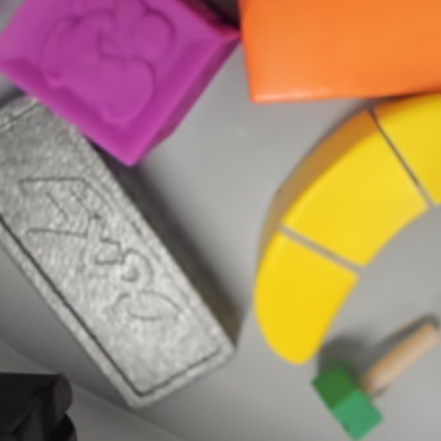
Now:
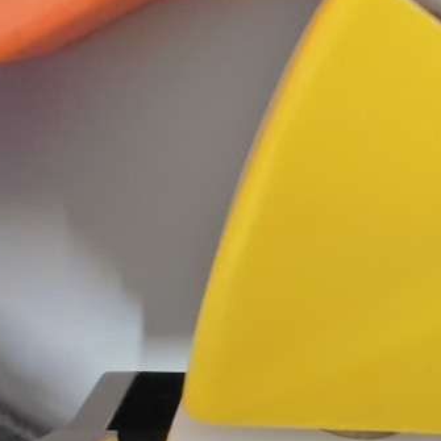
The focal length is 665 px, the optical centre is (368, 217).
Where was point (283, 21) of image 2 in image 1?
[344, 118]
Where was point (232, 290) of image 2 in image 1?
[308, 200]
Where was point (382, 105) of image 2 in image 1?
[371, 166]
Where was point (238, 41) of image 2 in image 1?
[326, 118]
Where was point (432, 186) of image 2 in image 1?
[376, 192]
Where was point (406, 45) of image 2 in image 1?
[383, 153]
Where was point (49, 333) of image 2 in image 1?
[204, 196]
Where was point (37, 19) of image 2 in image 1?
[276, 97]
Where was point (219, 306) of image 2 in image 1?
[302, 204]
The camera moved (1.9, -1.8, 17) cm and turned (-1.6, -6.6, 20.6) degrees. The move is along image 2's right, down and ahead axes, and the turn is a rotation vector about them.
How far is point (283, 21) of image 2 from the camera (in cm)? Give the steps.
In image 1: (344, 118)
Lens distortion: small
With the camera's turn undone = (344, 118) rotated by (1.6, 6.6, -20.6) degrees = (382, 101)
Disparity in x = 382 - 283 = 99 px
Pixels from centre = 382 - 368 = 14 px
Depth = (focal length · move right - pixels from centre · move ahead) / disparity = (665 · 1.9 - 14 · 17) / 99 = (1263.5 - 238) / 99 = 1025.5 / 99 = 10.4 cm
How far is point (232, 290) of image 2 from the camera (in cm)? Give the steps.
In image 1: (308, 200)
Lens distortion: small
With the camera's turn undone = (308, 200) rotated by (1.6, 6.6, -20.6) degrees = (378, 190)
Disparity in x = 378 - 232 = 146 px
Pixels from centre = 378 - 368 = 10 px
Depth = (focal length · move right - pixels from centre · move ahead) / disparity = (665 · 1.9 - 10 · 17) / 146 = (1263.5 - 170) / 146 = 1093.5 / 146 = 7.5 cm
